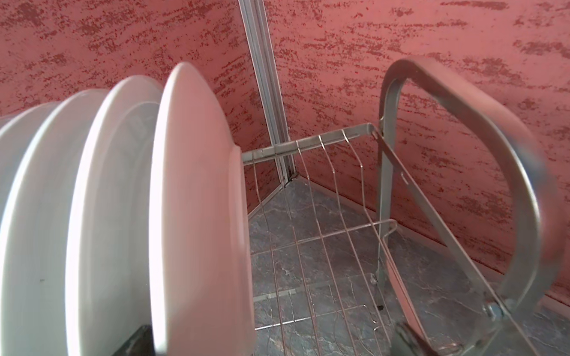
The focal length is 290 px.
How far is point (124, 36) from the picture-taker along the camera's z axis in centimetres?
41.0

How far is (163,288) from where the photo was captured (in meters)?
0.075

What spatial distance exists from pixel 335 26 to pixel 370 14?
6.4 centimetres

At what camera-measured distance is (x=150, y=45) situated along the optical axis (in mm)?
440

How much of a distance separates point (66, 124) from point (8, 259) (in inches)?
1.96

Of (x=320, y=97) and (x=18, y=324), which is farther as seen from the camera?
(x=320, y=97)

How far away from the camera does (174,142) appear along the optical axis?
0.093 metres

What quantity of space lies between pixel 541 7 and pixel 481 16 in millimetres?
50

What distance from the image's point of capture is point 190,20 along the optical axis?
1.561ft

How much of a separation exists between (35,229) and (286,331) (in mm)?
468

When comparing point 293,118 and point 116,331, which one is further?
point 293,118

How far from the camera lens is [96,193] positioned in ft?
0.285

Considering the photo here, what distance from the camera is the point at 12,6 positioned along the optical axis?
1.033ft

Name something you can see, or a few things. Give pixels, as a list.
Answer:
- end plate [200,218]
- shiny steel wire dish rack [538,204]

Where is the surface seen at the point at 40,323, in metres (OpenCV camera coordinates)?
(-0.073, 0.041, 0.083)

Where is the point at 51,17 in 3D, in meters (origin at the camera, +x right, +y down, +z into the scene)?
(-0.291, -0.187, 0.343)

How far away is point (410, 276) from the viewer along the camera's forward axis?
52.3cm
